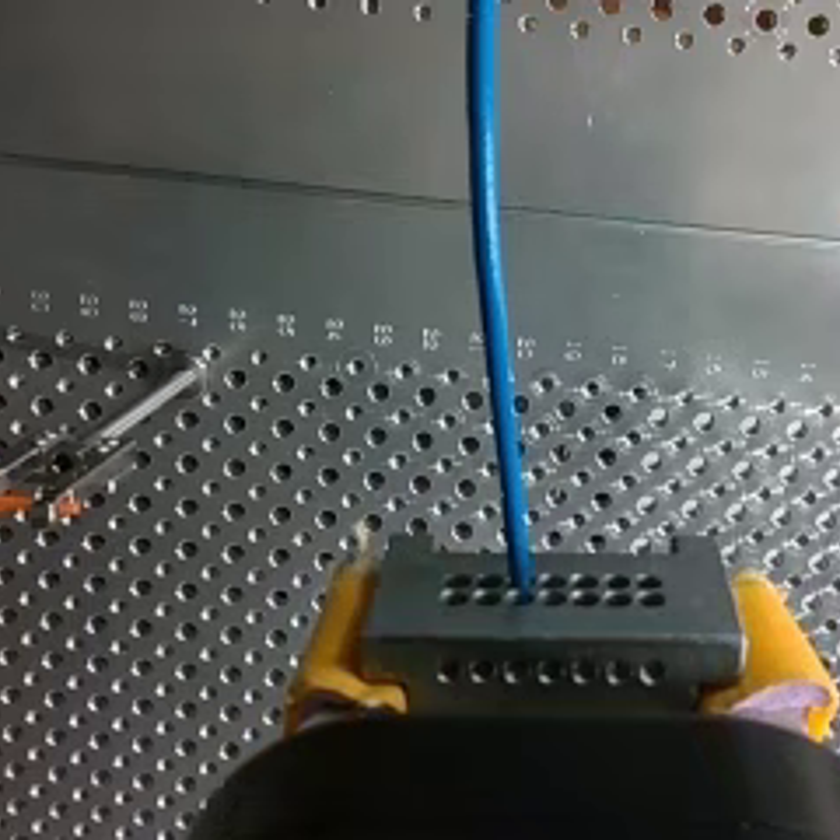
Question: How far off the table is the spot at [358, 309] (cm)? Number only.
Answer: 0.0

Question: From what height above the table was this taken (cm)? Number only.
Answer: 43.4

